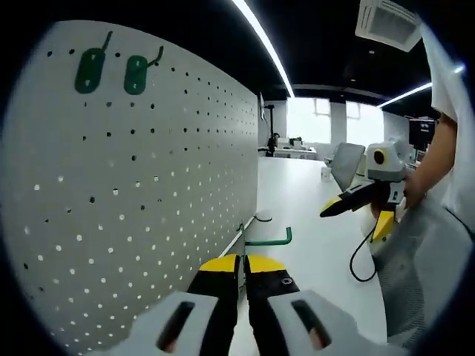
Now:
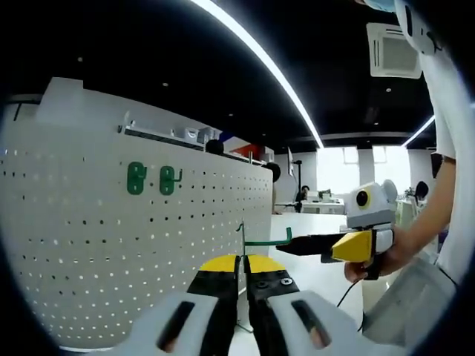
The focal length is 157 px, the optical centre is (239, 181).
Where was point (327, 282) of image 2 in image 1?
[325, 223]
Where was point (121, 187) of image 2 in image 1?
[67, 82]
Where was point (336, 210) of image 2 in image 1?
[308, 156]
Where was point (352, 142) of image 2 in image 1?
[324, 94]
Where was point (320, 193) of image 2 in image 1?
[291, 140]
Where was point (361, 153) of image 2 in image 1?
[333, 107]
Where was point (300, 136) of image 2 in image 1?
[270, 83]
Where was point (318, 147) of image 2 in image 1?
[289, 96]
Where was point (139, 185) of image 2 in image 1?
[94, 78]
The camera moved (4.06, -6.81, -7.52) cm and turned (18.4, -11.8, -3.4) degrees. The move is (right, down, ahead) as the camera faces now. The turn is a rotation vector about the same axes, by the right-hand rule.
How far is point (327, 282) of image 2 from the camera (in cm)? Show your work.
Match in image 1: (325, 223)
Lens distortion: too large to triangulate
Depth by eye ≈ 37.4 cm
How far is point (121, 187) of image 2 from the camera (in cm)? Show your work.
Match in image 1: (67, 82)
Lens distortion: too large to triangulate
Depth by eye ≈ 16.3 cm
